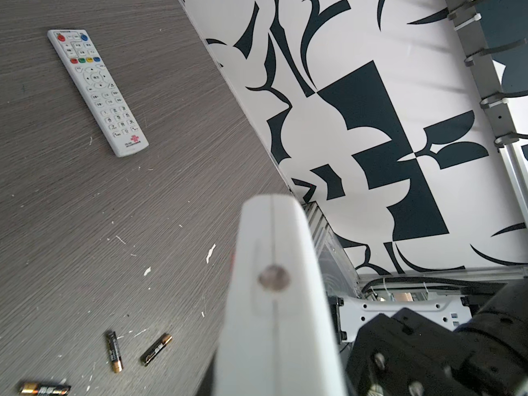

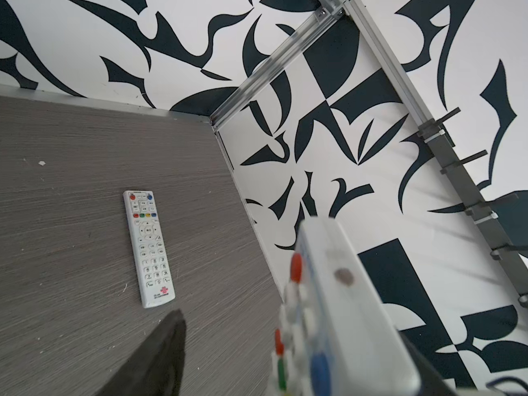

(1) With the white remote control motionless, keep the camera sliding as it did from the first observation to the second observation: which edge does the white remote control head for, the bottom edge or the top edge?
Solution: the bottom edge
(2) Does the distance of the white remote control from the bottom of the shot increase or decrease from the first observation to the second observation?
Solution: decrease
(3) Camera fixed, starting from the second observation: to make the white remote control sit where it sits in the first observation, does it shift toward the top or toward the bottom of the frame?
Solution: toward the top
